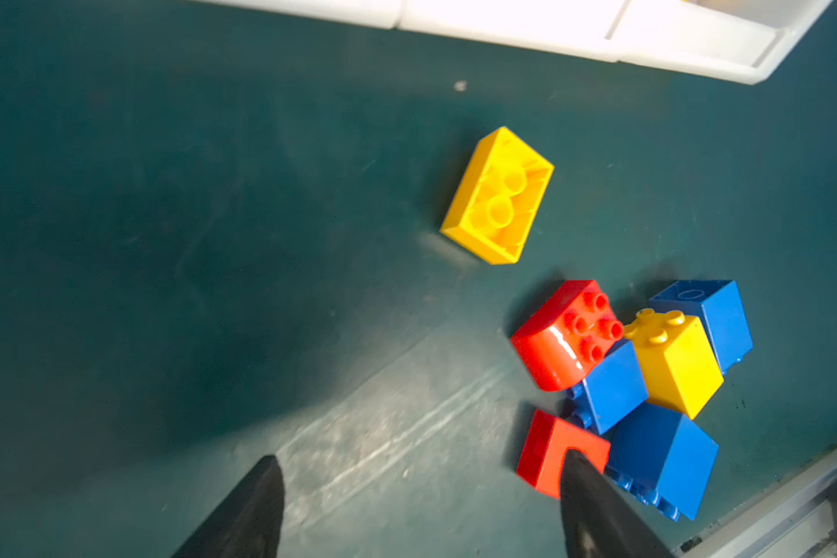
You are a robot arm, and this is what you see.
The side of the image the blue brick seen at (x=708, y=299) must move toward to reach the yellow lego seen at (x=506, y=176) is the left.
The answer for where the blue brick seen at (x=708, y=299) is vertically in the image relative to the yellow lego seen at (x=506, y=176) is down.
